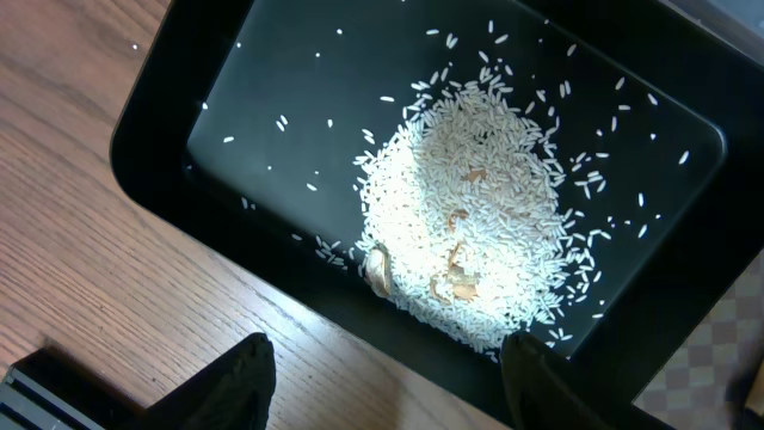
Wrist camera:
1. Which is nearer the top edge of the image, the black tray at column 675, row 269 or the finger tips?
The black tray at column 675, row 269.
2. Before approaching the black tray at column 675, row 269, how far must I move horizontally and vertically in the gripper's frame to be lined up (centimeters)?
14.6 cm to the right; 3.6 cm down.
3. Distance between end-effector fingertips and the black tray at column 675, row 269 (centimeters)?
17.5 cm.
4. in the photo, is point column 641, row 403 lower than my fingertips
Yes.
